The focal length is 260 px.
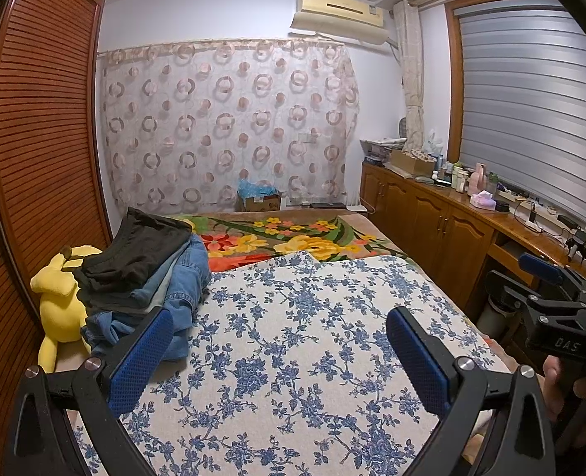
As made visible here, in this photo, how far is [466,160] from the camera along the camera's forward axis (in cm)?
163.2

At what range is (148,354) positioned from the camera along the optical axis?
0.245 ft

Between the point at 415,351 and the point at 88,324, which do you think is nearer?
the point at 415,351

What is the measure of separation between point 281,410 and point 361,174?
2390mm

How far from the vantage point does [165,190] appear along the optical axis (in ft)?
6.575

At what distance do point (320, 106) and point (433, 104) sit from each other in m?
1.017

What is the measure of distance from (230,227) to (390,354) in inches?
46.37

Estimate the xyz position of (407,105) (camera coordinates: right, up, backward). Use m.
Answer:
(1.051, 1.188, -1.936)

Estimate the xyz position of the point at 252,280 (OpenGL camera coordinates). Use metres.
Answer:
(-0.080, -0.084, -0.508)

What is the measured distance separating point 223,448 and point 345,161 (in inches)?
92.64

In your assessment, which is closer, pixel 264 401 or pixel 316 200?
pixel 264 401

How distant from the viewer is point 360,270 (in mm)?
558

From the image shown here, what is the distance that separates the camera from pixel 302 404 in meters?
0.273

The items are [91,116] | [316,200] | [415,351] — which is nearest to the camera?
[415,351]

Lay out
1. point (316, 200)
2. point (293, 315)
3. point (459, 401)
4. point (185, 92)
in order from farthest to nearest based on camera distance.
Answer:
point (316, 200), point (185, 92), point (293, 315), point (459, 401)

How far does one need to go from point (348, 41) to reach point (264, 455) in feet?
8.690

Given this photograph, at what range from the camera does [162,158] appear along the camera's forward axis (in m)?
1.885

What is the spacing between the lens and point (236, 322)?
398 millimetres

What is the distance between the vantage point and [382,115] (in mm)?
2182

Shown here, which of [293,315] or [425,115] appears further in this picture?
[425,115]

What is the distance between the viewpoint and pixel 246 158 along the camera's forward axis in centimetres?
208.5

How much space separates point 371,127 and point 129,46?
7.709ft

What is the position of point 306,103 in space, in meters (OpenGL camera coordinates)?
(0.126, 1.154, -1.999)
